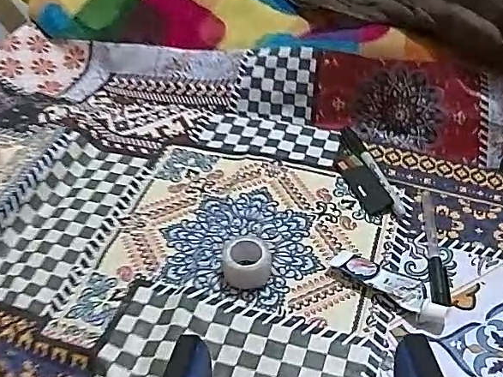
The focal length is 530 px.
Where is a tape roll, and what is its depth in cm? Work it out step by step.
Position in the image: (244, 263)
Opposite edges: (247, 236), (247, 290)
Apparent size = 290 - 236 = 54 px
Physical size ≈ 4.3 cm
Distance = focal length × physical size / apparent size = 530 × 4.3 / 54 = 42.2 cm
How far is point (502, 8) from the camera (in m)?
0.529
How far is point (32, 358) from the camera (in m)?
0.350
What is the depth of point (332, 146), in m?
0.532
